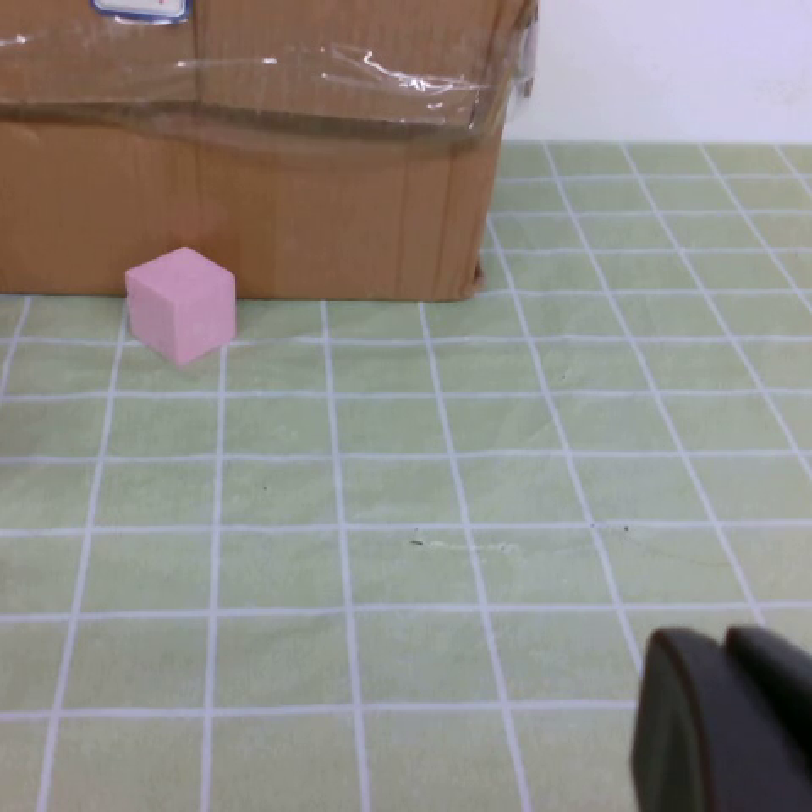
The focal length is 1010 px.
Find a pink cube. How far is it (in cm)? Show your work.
Position in the image: (181, 295)
Opposite edges: (132, 327), (234, 285)
Apparent size = √((234 − 132)² + (327 − 285)²) = 110 px
Physical size ≈ 4.7 cm
Depth = focal length × physical size / apparent size = 1010 × 4.7 / 110 = 43.2 cm
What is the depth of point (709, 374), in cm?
43.4
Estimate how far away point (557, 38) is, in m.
0.549
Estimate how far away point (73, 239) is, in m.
0.434
